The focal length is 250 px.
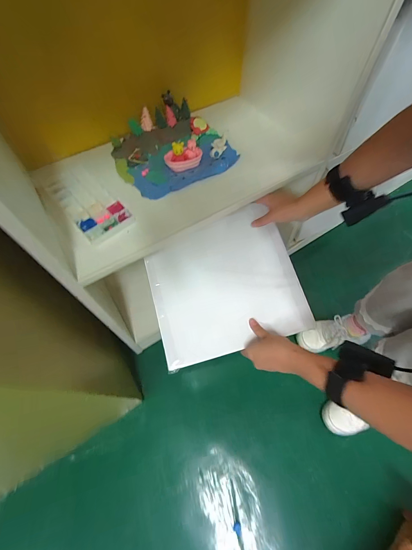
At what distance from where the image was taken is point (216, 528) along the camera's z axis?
2.188 feet

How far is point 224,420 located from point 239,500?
0.196m

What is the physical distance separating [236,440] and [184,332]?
0.509 meters

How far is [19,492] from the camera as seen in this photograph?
2.183 feet

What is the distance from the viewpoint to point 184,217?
48.9cm

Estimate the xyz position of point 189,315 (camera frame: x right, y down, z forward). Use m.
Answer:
(-0.032, 0.081, 0.509)

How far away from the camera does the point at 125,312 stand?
71.3cm

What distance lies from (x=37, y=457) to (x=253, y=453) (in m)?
0.600

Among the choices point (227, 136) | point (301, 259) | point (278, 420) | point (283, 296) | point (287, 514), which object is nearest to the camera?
point (283, 296)

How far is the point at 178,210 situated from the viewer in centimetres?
49.6

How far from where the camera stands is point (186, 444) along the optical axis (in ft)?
2.468

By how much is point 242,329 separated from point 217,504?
0.541m

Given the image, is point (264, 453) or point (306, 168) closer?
point (306, 168)

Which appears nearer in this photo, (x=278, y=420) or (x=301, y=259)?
(x=278, y=420)

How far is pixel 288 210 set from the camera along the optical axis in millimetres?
492

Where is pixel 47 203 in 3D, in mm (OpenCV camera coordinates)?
(-299, -135, 481)

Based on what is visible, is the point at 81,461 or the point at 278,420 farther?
the point at 278,420

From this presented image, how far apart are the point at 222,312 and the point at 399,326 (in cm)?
37.6

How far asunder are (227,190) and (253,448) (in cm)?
75.9

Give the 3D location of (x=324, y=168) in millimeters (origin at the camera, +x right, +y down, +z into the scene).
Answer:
(288, -259, 617)

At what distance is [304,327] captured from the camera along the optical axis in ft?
1.645

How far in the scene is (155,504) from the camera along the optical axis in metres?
0.714

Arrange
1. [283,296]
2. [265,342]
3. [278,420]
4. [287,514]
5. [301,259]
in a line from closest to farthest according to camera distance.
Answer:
[265,342], [283,296], [287,514], [278,420], [301,259]
